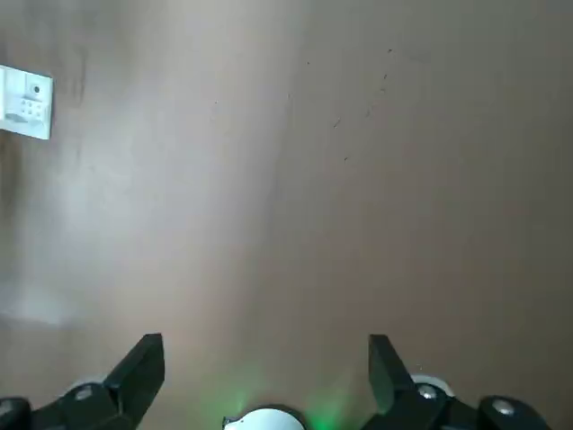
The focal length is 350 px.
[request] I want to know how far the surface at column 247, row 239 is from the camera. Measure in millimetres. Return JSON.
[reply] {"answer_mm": 603}
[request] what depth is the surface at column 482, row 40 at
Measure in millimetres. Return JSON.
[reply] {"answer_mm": 509}
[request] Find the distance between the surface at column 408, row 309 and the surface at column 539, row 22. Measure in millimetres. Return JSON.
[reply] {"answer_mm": 485}
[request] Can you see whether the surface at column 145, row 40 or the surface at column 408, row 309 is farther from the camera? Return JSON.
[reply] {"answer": "surface at column 408, row 309"}
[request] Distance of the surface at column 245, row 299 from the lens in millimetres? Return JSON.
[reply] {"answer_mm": 630}
